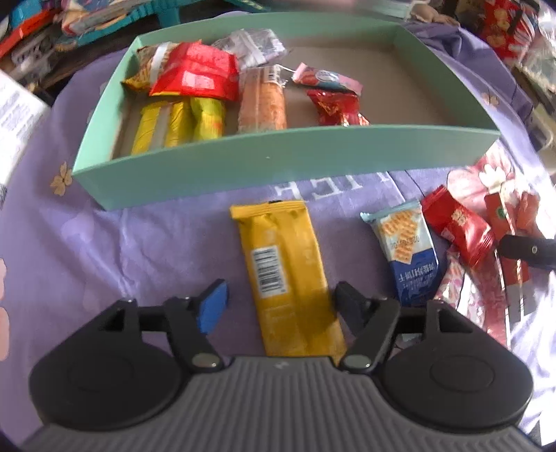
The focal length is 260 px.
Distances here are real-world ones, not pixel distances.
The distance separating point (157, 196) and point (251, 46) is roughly 0.204 m.
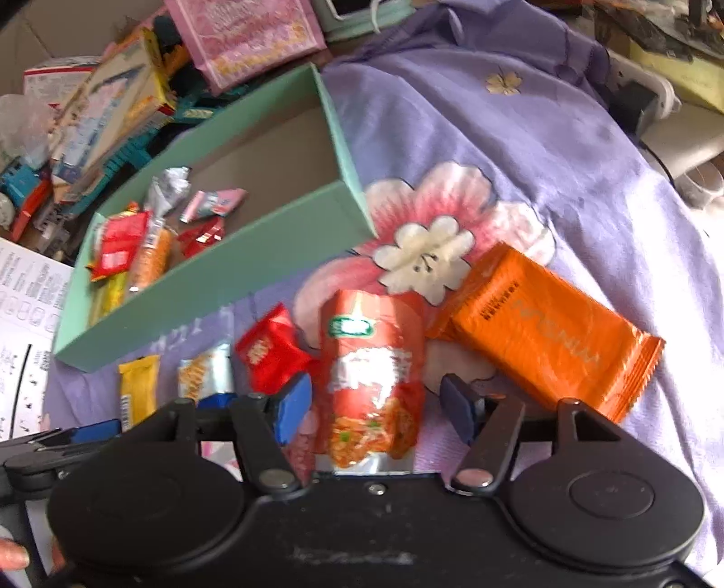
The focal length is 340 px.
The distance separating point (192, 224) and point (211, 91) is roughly 0.328 m.
